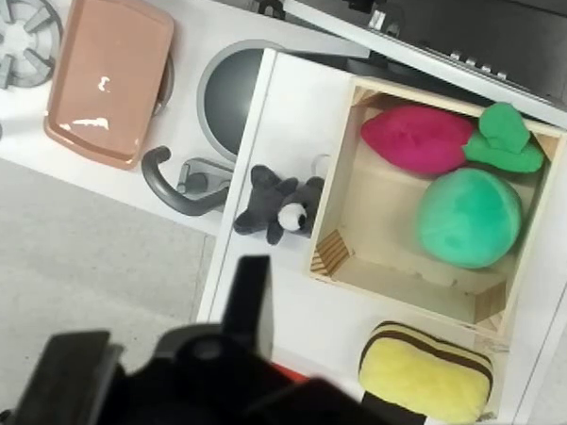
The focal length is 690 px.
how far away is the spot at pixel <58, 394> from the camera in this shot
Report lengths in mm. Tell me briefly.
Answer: The camera is 104 millimeters from the spot at pixel <58, 394>.
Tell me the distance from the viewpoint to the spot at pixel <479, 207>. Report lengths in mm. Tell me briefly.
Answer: It's roughly 403 millimeters from the lens.
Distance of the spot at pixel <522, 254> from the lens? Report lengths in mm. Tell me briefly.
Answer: About 410 millimeters from the camera.
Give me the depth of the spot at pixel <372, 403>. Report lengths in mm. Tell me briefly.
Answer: About 516 millimeters.
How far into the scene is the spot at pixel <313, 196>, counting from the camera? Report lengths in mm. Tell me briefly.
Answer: Looks like 479 millimeters.
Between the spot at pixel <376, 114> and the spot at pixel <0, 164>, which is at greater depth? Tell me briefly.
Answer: My answer is the spot at pixel <0, 164>.
